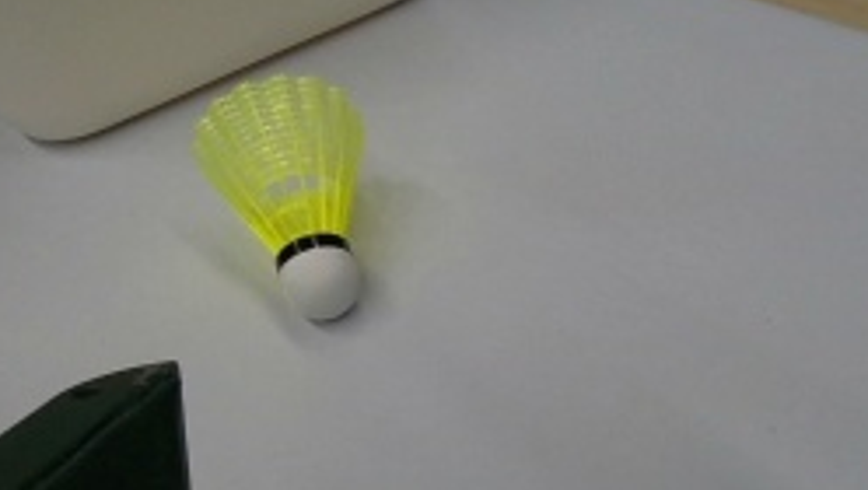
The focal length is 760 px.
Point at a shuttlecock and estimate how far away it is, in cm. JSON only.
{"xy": [278, 131], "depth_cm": 26.4}
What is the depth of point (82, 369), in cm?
25.9
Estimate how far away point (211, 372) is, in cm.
25.4
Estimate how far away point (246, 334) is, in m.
0.265
